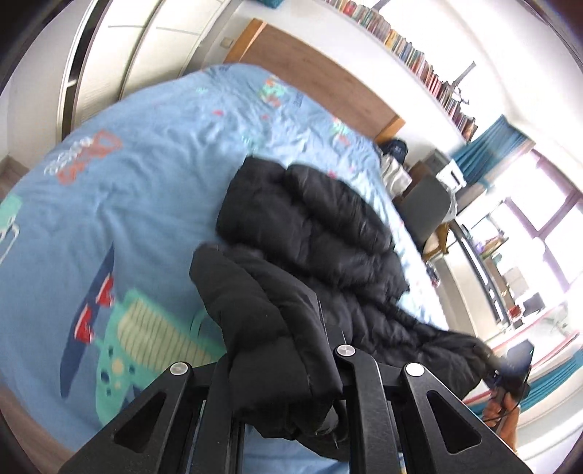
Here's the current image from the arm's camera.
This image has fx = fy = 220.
Comparing how far the bed at (153, 189) and pixel (402, 256) are from the camera, the nearer is the bed at (153, 189).
The camera sees pixel (167, 217) at a depth of 33.4 centimetres.
From the viewpoint of this photo, the black puffer jacket at (320, 248) is 39.4 centimetres away.
The camera is separated from pixel (344, 78) by 141.8 centimetres.
Of pixel (473, 140) and pixel (266, 404), the lower depth value goes to pixel (266, 404).
Between the bed at (153, 189) and pixel (266, 404), the distance is 41.9 centimetres.
Along the camera's viewing axis, pixel (457, 276) is 185.9 centimetres out.
